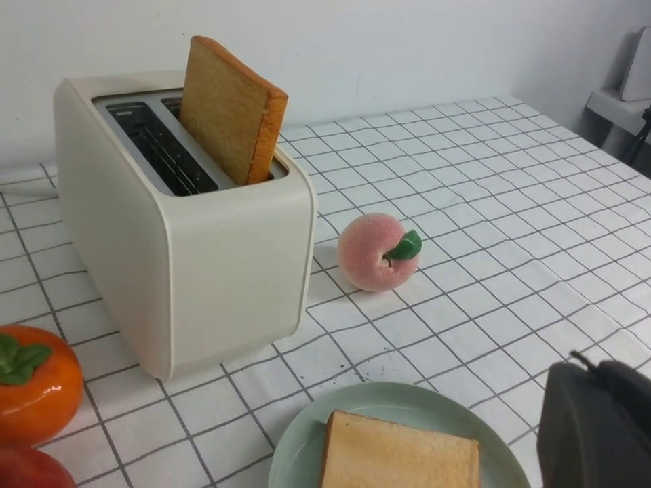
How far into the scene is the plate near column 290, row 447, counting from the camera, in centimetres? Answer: Its depth is about 42.4 centimetres.
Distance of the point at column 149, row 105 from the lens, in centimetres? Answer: Approximately 49.1 centimetres.
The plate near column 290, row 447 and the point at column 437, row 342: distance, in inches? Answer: Roughly 7.8 inches in a straight line.
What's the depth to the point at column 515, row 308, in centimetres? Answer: Approximately 62.9 centimetres.
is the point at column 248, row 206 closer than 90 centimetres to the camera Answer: Yep.
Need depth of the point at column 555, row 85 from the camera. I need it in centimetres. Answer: About 113.1 centimetres from the camera.
